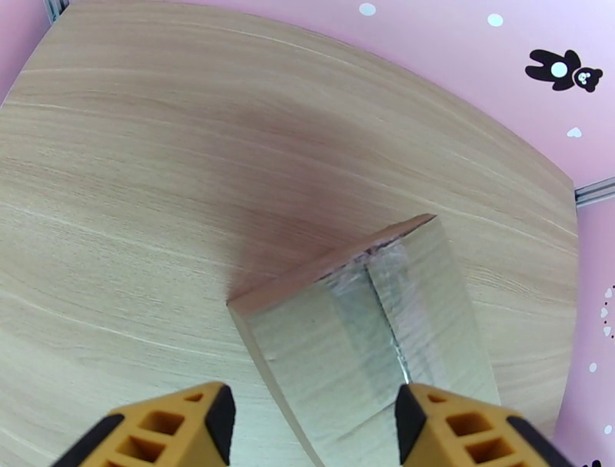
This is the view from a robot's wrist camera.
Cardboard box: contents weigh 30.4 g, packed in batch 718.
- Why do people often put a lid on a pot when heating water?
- A lid keeps the heat in, so the water boils sooner and less energy is used.
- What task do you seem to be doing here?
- You seem to be reaching with your open gripper to pick up a cardboard box.
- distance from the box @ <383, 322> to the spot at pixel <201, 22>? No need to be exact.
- ~42 centimetres
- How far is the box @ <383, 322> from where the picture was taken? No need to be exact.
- ~17 centimetres
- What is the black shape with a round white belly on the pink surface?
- A cartoon bear print
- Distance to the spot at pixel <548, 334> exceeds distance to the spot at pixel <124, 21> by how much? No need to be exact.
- ~16 centimetres
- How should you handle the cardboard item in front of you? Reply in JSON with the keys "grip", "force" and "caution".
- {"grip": "close the fingers on two opposite sides", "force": "gentle to moderate", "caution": "avoid crushing the cardboard or pulling at the tape"}
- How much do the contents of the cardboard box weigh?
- The contents of the cardboard box weigh 30.4 g.
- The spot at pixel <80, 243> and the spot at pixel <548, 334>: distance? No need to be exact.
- ~73 centimetres
